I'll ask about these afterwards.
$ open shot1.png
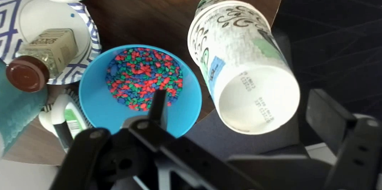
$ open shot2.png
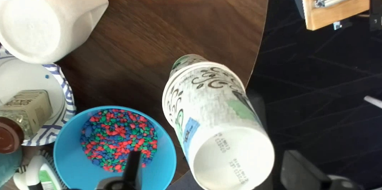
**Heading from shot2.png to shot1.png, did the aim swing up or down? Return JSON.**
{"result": "down"}

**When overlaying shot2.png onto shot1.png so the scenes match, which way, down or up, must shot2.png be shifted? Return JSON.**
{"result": "up"}

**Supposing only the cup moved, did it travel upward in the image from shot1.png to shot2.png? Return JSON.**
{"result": "no"}

